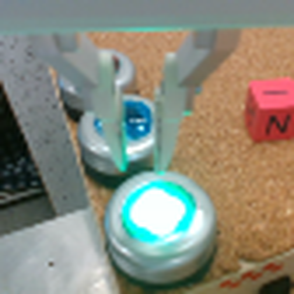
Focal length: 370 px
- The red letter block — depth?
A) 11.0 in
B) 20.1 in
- A
